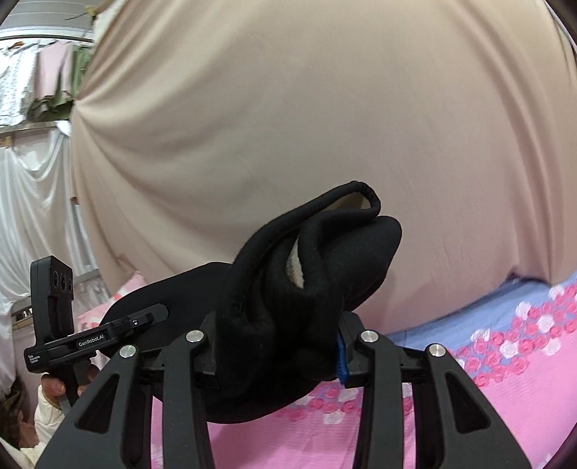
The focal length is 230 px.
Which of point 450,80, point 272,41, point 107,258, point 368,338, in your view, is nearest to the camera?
point 368,338

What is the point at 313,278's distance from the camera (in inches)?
3.63

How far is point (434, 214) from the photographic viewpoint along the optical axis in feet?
0.894

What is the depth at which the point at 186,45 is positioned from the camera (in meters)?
0.269

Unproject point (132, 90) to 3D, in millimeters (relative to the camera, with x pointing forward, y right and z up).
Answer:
(328, -310, 289)

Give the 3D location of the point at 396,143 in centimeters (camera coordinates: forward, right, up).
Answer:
(25.3, 13.3, 11.1)

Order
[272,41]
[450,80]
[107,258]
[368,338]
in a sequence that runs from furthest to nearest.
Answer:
[107,258]
[272,41]
[450,80]
[368,338]

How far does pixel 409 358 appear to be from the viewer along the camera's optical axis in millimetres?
70

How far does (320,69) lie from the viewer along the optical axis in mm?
238

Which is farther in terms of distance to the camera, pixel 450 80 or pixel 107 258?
pixel 107 258

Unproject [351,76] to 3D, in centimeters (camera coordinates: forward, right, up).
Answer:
(22.9, 7.6, 18.8)

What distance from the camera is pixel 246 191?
34.8 cm

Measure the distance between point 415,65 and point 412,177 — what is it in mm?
144

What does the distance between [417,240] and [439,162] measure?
111 millimetres

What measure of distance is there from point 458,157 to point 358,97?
0.148 meters

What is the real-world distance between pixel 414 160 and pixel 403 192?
45mm

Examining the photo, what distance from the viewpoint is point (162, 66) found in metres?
0.294

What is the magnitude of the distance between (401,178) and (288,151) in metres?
0.153

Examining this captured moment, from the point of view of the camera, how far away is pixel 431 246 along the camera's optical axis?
0.949 feet

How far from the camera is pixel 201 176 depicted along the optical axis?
362 mm

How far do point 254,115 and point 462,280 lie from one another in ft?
1.286

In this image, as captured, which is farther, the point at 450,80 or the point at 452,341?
the point at 452,341

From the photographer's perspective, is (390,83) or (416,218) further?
(416,218)
